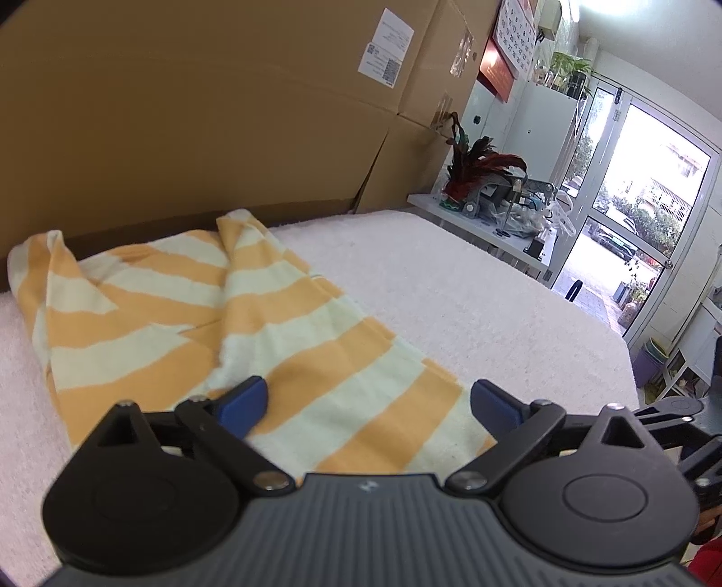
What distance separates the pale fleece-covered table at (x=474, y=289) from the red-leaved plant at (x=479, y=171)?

33.4 cm

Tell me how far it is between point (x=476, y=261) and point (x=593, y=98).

214.2 cm

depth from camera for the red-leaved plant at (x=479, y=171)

57.7 cm

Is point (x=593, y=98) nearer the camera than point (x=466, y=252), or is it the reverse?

Point (x=466, y=252)

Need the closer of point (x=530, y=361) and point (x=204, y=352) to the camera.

Point (x=204, y=352)

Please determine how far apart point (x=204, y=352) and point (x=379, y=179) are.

41.3 cm

